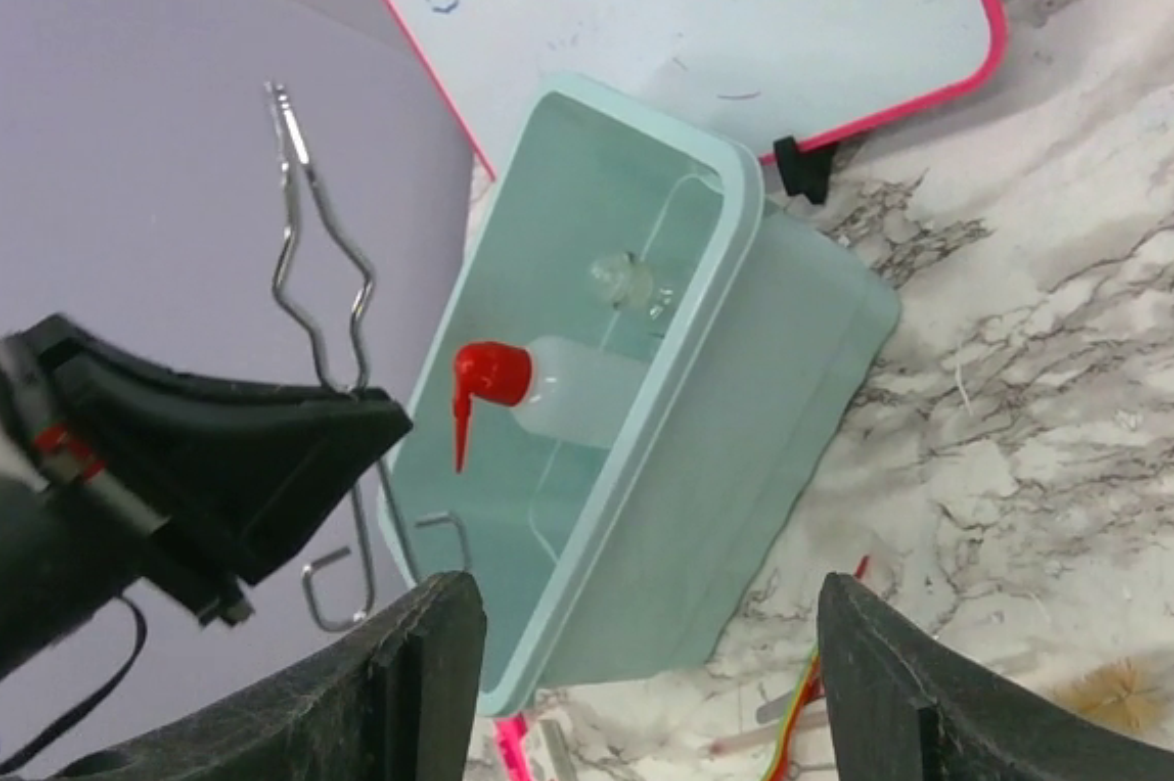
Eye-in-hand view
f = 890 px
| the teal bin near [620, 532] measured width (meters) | 0.230 |
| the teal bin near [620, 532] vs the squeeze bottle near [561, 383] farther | squeeze bottle |
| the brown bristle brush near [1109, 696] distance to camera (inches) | 13.8 |
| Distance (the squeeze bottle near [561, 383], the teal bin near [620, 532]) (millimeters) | 139 |
